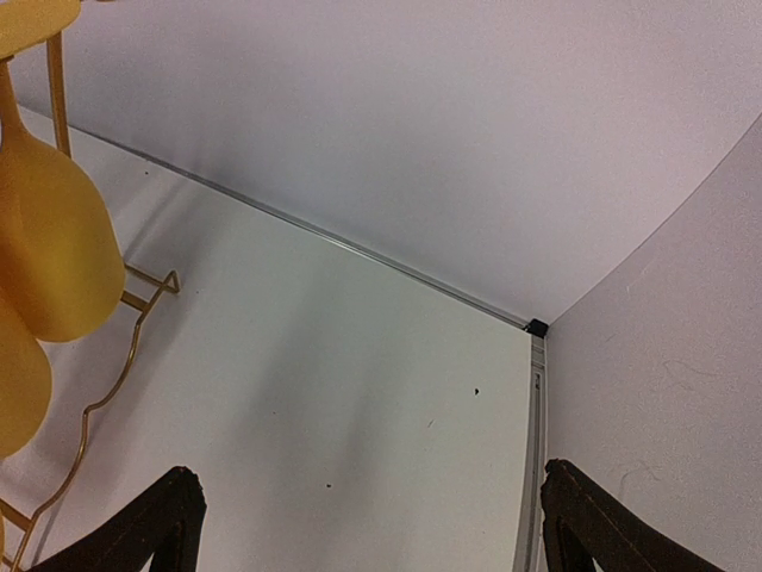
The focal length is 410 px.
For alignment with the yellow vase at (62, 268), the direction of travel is left.
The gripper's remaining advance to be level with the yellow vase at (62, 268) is 8.7 cm.
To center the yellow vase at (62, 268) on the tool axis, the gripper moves 14.8 cm left and 2.6 cm up.
